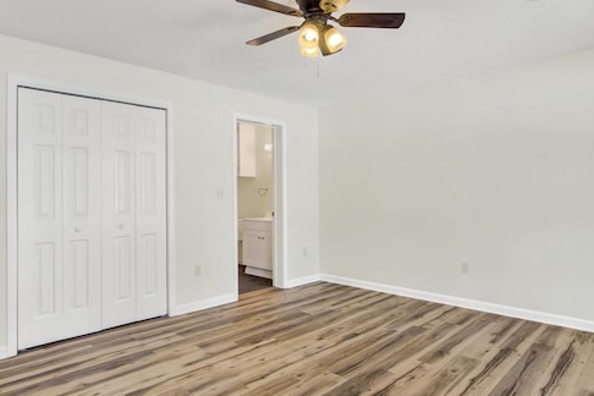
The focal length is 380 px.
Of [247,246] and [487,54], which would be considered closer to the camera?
[487,54]

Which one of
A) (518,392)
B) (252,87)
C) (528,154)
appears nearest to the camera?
(518,392)

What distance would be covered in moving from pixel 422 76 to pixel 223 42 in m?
2.14

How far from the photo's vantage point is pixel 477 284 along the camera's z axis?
3.98m

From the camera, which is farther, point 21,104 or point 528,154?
point 528,154

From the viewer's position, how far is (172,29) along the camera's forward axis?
9.41 ft

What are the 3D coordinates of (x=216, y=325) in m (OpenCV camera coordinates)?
(-0.75, 1.19, 3.59)

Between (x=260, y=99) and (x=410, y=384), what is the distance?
352 cm

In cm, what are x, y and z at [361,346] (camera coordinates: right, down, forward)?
(51, 118, 306)

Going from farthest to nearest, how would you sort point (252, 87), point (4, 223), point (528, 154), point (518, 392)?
point (252, 87) > point (528, 154) > point (4, 223) > point (518, 392)

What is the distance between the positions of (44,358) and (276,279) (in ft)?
9.01

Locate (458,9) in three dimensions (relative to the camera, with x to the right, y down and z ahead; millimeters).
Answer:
(1098, -1280, 2568)

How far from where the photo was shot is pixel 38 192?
3.13 meters

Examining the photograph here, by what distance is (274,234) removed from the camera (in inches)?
203

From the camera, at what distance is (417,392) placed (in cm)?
235

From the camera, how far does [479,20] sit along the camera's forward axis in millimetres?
2731

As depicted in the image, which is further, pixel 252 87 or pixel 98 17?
pixel 252 87

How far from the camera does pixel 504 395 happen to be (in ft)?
7.56

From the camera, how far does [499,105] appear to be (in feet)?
12.5

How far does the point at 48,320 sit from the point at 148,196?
1.33 metres

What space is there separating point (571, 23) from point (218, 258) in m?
3.80

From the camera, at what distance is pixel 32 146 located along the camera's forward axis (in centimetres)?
310

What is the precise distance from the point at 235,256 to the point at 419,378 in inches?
97.7
